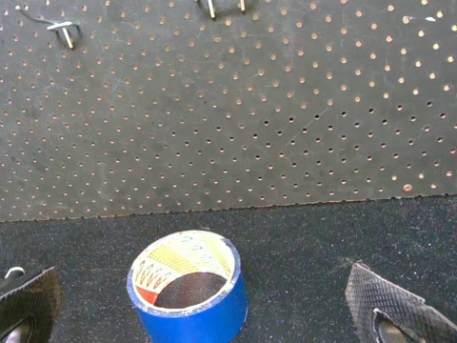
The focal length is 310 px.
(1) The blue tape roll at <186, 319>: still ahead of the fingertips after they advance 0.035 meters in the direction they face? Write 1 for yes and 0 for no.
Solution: 1
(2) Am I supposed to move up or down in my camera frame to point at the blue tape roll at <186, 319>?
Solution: down
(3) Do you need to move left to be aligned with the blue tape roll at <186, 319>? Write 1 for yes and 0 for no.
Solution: 1
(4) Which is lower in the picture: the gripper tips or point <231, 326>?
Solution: point <231, 326>
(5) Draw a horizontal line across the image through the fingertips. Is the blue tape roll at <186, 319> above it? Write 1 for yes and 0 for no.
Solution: 0
